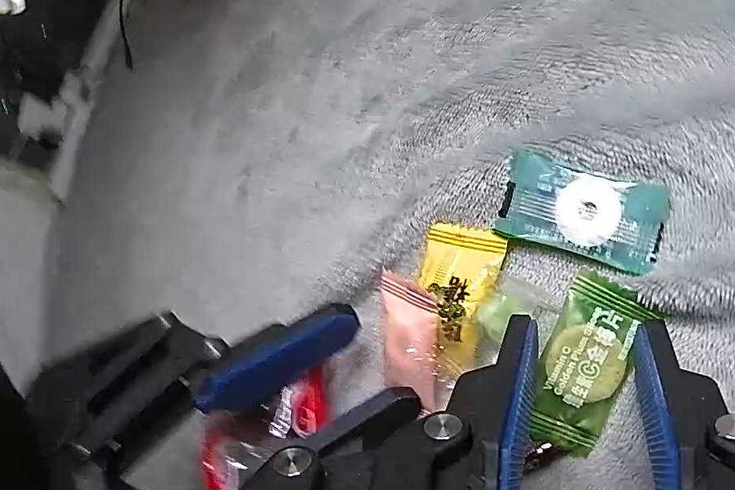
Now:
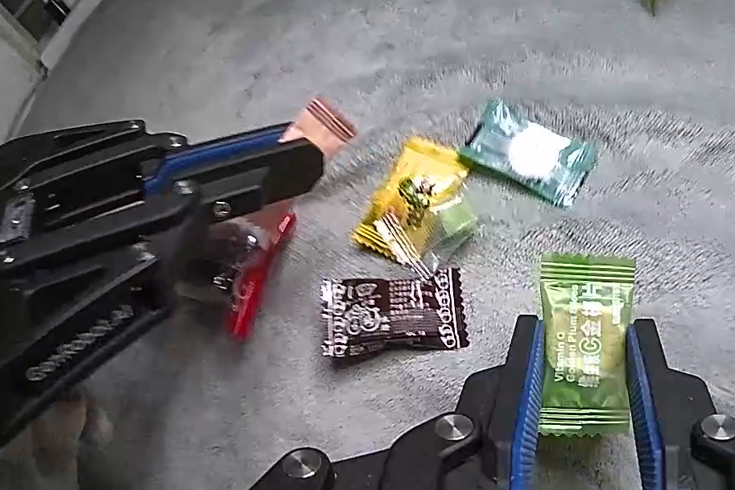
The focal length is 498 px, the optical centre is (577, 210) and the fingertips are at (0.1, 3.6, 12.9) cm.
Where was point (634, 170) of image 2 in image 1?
[725, 210]
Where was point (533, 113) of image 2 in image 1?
[574, 157]
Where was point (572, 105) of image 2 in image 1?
[624, 135]
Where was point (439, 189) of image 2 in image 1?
[475, 287]
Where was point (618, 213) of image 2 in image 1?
[714, 269]
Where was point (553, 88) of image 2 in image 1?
[592, 113]
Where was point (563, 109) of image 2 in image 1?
[613, 145]
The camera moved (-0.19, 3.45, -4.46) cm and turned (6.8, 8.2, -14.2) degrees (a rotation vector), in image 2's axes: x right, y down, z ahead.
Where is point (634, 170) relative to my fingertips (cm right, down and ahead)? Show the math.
In image 1: (725, 210)
Lens distortion: small
Corrected for the turn = (725, 210) rotated by (-6.8, -8.2, 14.2) degrees = (640, 295)
Parallax in y = 295 - 170 = 125 px
Pixels from centre = 295 - 210 = 85 px
Depth = (focal length × move down - pixels from centre × move ahead) / parallax = (498 × 3.45 - 85 × (-4.46)) / 125 = (1718.1 - (-379.1)) / 125 = 2097.2 / 125 = 16.8 cm
Right of the camera = (x - centre x) × depth / focal length = (634 - 577) × 16.8 / 498 = 1.9 cm
Down from the camera = (y - centre y) × depth / focal length = (170 - 210) × 16.8 / 498 = -1.3 cm
From the fingertips = (right, down, depth) - fingertips = (1.9, -1.3, 16.8) - (0.1, 3.6, 12.9) = (1.8, -4.9, 3.9) cm
Between the fingers? no
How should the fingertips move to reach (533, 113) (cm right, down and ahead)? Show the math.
In image 1: (574, 157)
Lens distortion: small
Corrected for the turn = (574, 157) rotated by (-6.8, -8.2, 14.2) degrees = (509, 208)
Parallax in y = 208 - 113 = 95 px
Pixels from centre = 208 - 210 = -2 px
Depth = (focal length × move down - pixels from centre × move ahead) / parallax = (498 × 3.45 - (-2) × (-4.46)) / 95 = (1718.1 - 8.92) / 95 = 1709.18 / 95 = 18.0 cm
Right of the camera = (x - centre x) × depth / focal length = (533 - 577) × 18.0 / 498 = -1.6 cm
Down from the camera = (y - centre y) × depth / focal length = (113 - 210) × 18.0 / 498 = -3.5 cm
From the fingertips = (right, down, depth) - fingertips = (-1.6, -3.5, 18.0) - (0.1, 3.6, 12.9) = (-1.7, -7.1, 5.1) cm
Between the fingers? no
